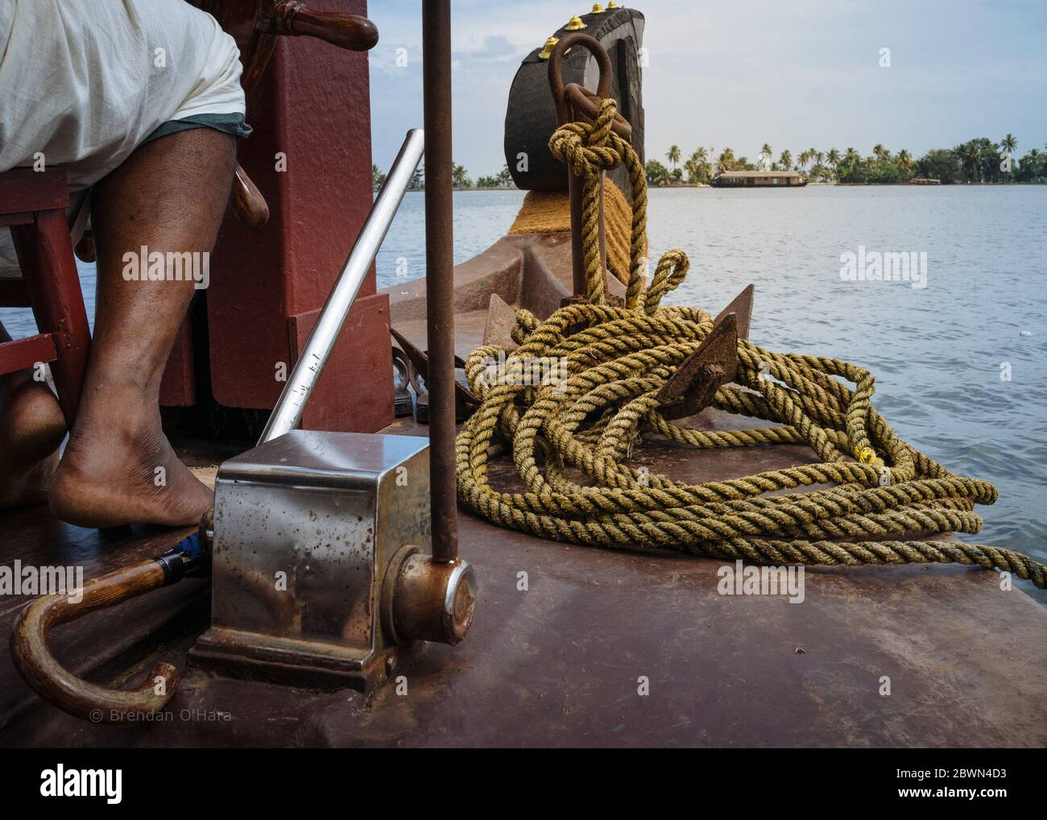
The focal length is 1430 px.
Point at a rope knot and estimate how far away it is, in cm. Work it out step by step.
Location: (589, 143)
Edge pixels: (561, 161), (614, 121)
Span in the image = sqrt((614 - 561)**2 + (161 - 121)**2) = 66 px
Physical span ~ 9.8 cm
Distance from the camera = focal length * physical span / span in the image = 1430 * 9.8 / 66 = 212.3 cm
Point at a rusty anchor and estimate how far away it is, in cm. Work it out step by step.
Location: (709, 362)
Edge pixels: (670, 418), (754, 287)
Span in the image = sqrt((754 - 670)**2 + (418 - 287)**2) = 156 px
Physical span ~ 21.1 cm
Distance from the camera = focal length * physical span / span in the image = 1430 * 21.1 / 156 = 193.4 cm
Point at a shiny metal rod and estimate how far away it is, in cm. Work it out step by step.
Location: (344, 291)
Edge pixels: (271, 439), (422, 131)
Span in the image = sqrt((422 - 271)**2 + (439 - 131)**2) = 343 px
Physical span ~ 36.8 cm
Distance from the camera = focal length * physical span / span in the image = 1430 * 36.8 / 343 = 153.4 cm
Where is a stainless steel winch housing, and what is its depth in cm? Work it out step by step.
Location: (327, 561)
Edge pixels: (255, 676), (404, 436)
Span in the image = sqrt((404 - 255)**2 + (676 - 436)**2) = 282 px
Physical span ~ 25.5 cm
Distance from the camera = focal length * physical span / span in the image = 1430 * 25.5 / 282 = 129.3 cm
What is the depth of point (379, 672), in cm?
131.2
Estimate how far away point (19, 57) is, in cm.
137.0
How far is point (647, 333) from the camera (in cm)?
210.5
